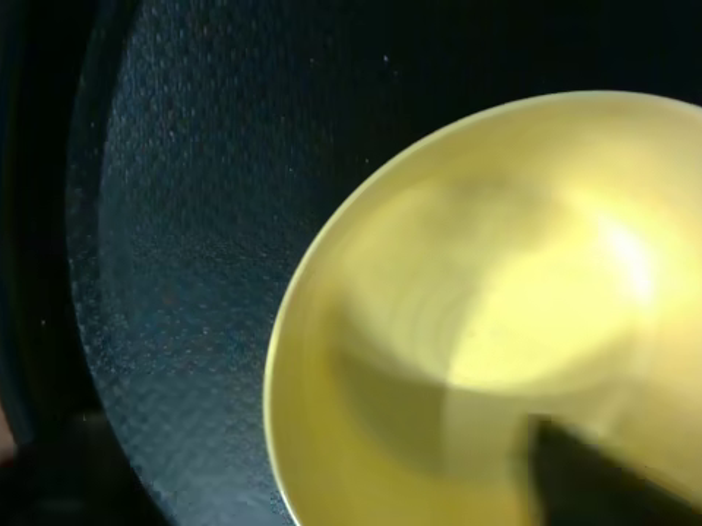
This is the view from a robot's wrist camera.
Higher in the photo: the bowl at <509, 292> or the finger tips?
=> the bowl at <509, 292>
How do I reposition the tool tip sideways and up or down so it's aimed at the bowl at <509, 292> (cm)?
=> right: 5.5, up: 0.8
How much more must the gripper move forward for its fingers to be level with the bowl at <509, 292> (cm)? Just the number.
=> 4.5
